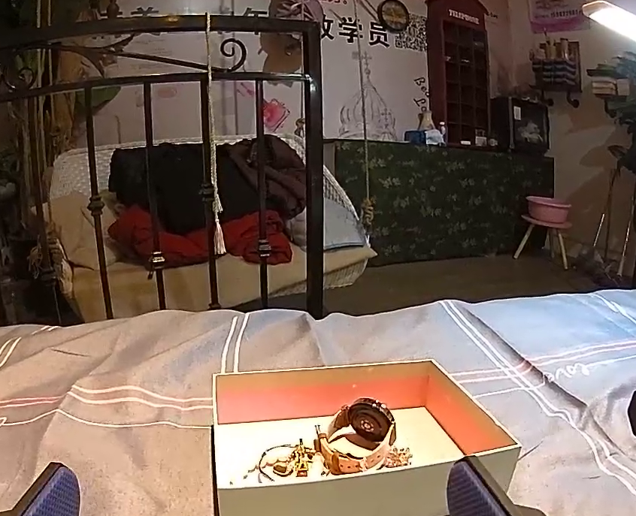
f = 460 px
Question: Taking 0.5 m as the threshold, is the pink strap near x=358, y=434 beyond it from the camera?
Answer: No.

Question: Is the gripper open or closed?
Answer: The gripper is open, with its two fingers spread wide apart.

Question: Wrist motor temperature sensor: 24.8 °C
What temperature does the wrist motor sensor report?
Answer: The wrist motor sensor reports 24.8 °C.

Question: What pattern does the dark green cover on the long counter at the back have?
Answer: A camouflage-like leafy pattern

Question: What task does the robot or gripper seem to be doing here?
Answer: It seems to be handling a watch and jewellery kept in an open box on a bed.

